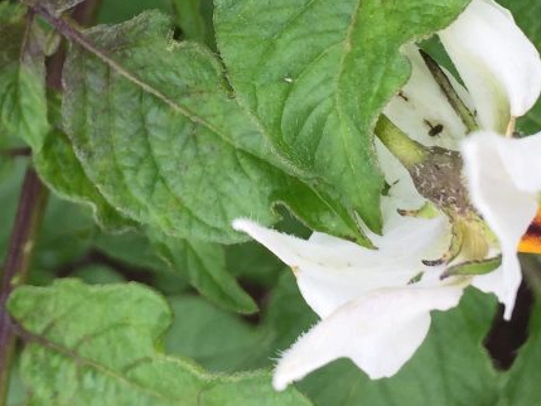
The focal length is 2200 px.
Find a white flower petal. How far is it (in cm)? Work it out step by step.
Pixel: (370, 332)
Edges: (273, 377), (463, 291)
Apparent span = √((463 - 273)² + (377 - 291)²) = 209 px
Physical span ≈ 1.2 cm
Distance from the camera = focal length × physical span / apparent span = 2200 × 1.2 / 209 = 12.6 cm
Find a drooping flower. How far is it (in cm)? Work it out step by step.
Pixel: (436, 203)
Edges: (285, 385), (532, 44)
Apparent span = √((532 - 285)² + (385 - 44)²) = 421 px
Physical span ≈ 2.6 cm
Distance from the camera = focal length × physical span / apparent span = 2200 × 2.6 / 421 = 13.6 cm
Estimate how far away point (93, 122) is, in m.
0.153
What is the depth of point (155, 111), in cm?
15.2
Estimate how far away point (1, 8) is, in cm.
15.6
